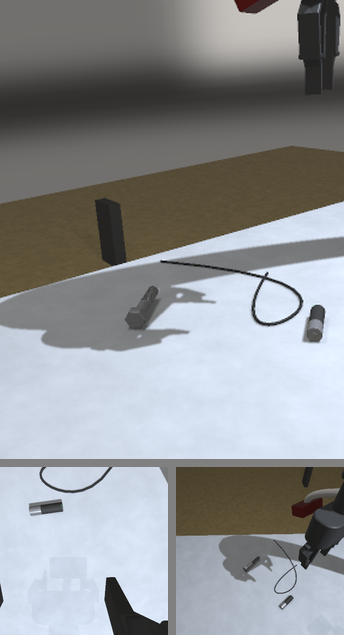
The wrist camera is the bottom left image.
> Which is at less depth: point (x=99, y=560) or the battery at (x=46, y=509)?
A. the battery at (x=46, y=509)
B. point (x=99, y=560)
A
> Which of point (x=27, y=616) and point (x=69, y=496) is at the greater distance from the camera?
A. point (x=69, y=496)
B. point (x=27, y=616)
B
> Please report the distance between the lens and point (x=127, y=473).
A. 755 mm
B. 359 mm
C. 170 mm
B
